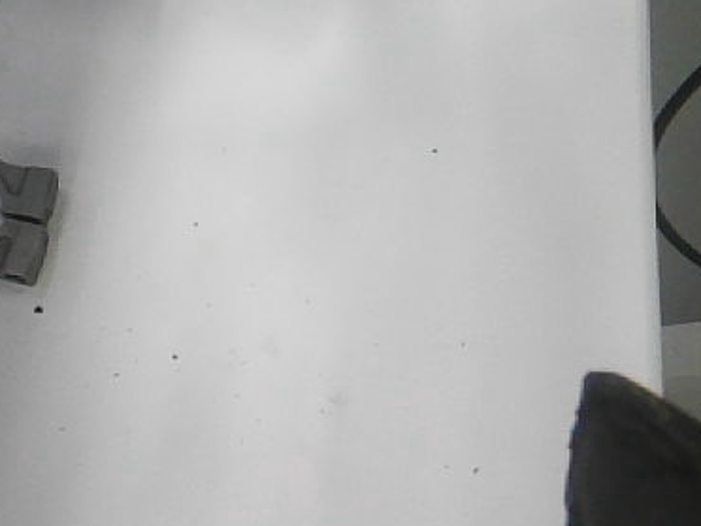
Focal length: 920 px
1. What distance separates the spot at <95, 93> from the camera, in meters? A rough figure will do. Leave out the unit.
0.33
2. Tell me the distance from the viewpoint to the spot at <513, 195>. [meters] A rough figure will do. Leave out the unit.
0.35
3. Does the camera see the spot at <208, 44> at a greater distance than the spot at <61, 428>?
yes
